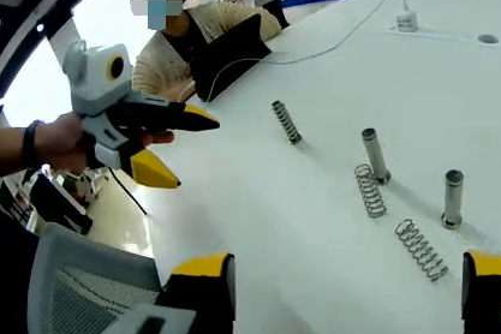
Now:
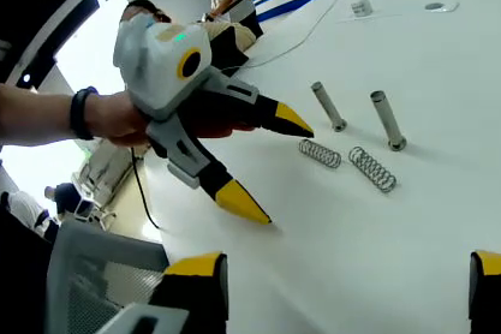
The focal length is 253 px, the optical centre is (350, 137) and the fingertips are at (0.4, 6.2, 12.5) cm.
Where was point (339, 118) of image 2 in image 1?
[384, 169]
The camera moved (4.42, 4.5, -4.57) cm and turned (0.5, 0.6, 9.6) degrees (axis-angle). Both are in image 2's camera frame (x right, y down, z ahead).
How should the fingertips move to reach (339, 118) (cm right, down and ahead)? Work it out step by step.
Same point in image 1: (384, 169)
Lens distortion: small
With the camera's turn undone = (384, 169) rotated by (-0.5, -0.6, -9.6) degrees = (386, 165)
Disparity in x = 386 - 339 = 47 px
Pixels from centre = 386 - 350 = 36 px
Depth = (focal length · move right - pixels from centre · move ahead) / disparity = (253 · 4.42 - 36 · (-4.57)) / 47 = (1118.26 - (-164.52)) / 47 = 1282.78 / 47 = 27.3 cm
Right of the camera = (x - centre x) · depth / focal length = (339 - 350) · 27.3 / 253 = -1.2 cm
Down from the camera = (y - centre y) · depth / focal length = (118 - 137) · 27.3 / 253 = -2.1 cm
Offset = (right, down, depth) - fingertips = (-1.2, -2.1, 27.3) - (0.4, 6.2, 12.5) = (-1.6, -8.3, 14.8) cm
Would closing now pinch that exact spot? no
